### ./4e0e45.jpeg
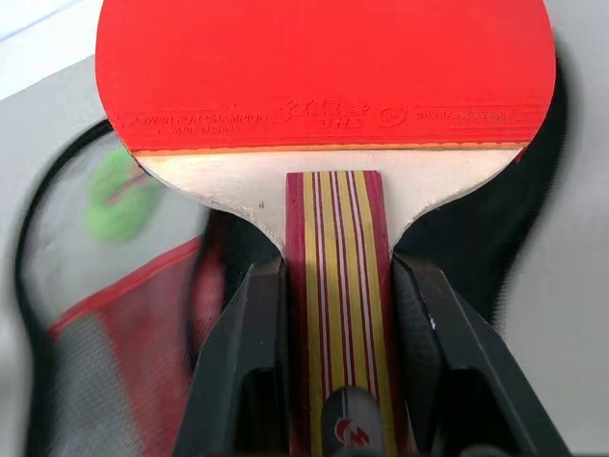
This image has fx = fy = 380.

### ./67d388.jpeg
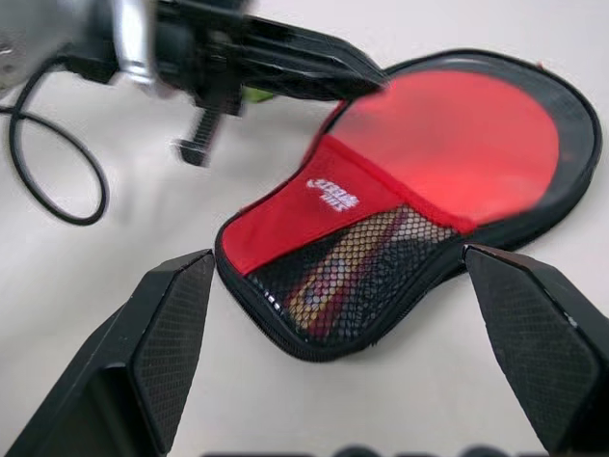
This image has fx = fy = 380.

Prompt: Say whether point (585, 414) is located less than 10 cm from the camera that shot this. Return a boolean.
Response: true

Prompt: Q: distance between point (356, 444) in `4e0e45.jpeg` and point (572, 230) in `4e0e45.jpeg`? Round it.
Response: roughly 13 cm

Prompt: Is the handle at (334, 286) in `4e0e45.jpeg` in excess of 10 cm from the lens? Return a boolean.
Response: false

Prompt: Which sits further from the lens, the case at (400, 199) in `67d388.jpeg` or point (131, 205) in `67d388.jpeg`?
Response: point (131, 205) in `67d388.jpeg`

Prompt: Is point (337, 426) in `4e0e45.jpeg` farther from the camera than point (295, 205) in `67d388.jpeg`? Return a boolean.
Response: false

